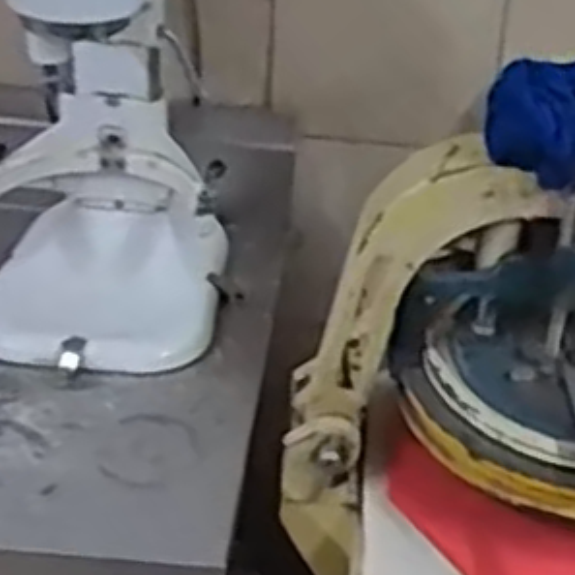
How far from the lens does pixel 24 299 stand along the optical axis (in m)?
1.46

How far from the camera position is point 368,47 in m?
1.61

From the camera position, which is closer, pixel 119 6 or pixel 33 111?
pixel 119 6

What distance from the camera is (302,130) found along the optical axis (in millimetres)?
1687

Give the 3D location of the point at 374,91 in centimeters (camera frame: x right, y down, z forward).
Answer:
(12.1, -27.0, 164.6)

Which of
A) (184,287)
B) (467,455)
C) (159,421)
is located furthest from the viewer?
(184,287)

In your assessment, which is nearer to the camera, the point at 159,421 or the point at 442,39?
the point at 159,421

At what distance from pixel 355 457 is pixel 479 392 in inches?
6.13

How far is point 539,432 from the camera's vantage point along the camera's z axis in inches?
44.02

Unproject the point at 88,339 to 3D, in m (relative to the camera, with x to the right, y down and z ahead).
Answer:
(-0.228, 0.061, 1.394)

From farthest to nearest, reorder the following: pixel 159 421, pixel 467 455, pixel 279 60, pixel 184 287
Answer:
pixel 279 60, pixel 184 287, pixel 159 421, pixel 467 455

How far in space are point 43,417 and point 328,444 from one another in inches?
12.28

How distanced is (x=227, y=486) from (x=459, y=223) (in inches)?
14.54

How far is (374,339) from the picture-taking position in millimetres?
1217

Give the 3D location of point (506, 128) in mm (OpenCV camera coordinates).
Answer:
(201, -146, 1083)

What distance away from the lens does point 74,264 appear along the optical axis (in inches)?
59.06

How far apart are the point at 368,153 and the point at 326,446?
0.59m

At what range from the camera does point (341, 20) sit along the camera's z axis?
1585 millimetres

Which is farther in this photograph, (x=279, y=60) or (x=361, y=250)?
(x=279, y=60)

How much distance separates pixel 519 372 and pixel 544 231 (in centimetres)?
14.3

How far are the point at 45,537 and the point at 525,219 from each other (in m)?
0.56

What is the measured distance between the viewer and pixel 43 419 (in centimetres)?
130.3

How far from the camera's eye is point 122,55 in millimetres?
1419
